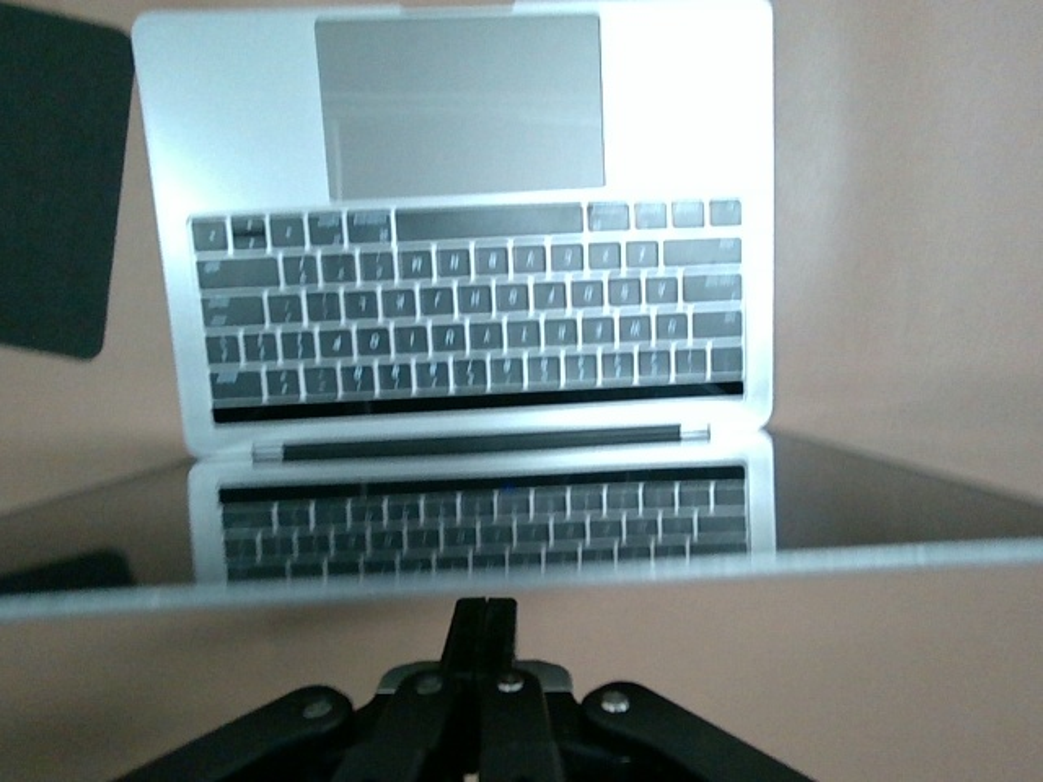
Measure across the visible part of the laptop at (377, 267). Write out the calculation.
Actual size ≈ 30.2 cm
Endpoints: (165, 273), (771, 257)
Apparent size = √((771 − 165)² + (273 − 257)²) = 606 px
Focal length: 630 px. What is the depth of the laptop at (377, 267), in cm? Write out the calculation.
Distance = focal length × actual size / apparent size = 630 × 30.2 / 606 = 31.4 cm
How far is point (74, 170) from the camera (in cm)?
30.4
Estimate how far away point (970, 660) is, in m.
0.36
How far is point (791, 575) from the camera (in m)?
0.35
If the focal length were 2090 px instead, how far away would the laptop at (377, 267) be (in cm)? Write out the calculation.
Distance = focal length × actual size / apparent size = 2090 × 30.2 / 606 = 104.2 cm
